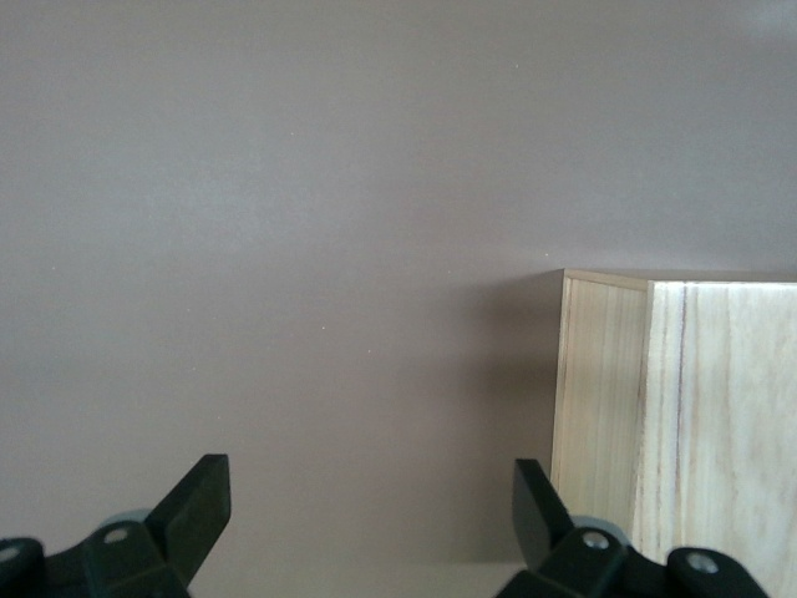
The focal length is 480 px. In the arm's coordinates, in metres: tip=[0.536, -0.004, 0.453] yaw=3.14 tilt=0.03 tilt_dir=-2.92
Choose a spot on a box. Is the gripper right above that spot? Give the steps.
Box: pixel (699, 412)
Going straight down, the gripper lands at: (382, 324)
Error right in the image ≈ 0.284 m
Error up in the image ≈ -0.063 m
Image right, in the arm's axes = (cos(yaw), sin(yaw)) = (cos(3.14), sin(3.14)) = (-1.000, 0.002)
Image up, in the arm's axes = (-sin(yaw), cos(yaw)) = (-0.002, -1.000)
Move = error right × image right + error up × image up = 0.284 × (-1.000, 0.002) + (-0.063) × (-0.002, -1.000) = (-0.284, 0.064) m
Target = tip + move = (0.536, -0.004) + (-0.284, 0.064) = (0.252, 0.060) m
Length of the move = √((-0.284)² + 0.064²) = 0.291 m
Lined up (within 0.02 m)? 0.291 ≥ 0.02, so no
